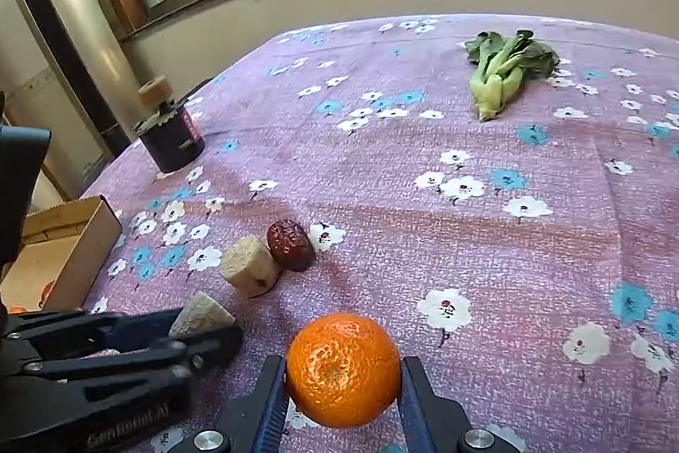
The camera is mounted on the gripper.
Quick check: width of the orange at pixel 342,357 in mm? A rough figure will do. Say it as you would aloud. Thirty-four millimetres
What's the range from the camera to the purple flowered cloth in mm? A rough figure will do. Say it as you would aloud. One hundred fifty-eight millimetres
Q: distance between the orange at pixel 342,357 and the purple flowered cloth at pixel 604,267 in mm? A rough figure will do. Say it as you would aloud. One hundred forty millimetres
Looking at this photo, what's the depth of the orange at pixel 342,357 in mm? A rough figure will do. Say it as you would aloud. One hundred nine millimetres
